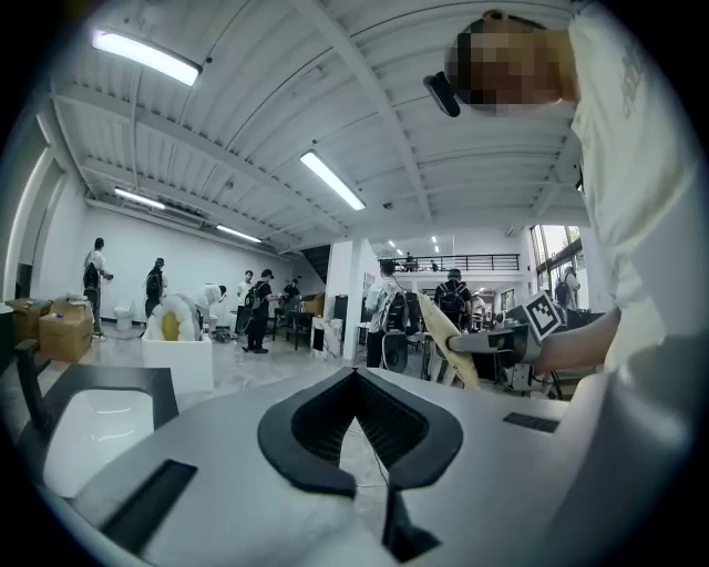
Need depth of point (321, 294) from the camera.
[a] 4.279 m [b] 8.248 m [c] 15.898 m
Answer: a
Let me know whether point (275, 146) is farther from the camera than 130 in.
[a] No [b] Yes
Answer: a
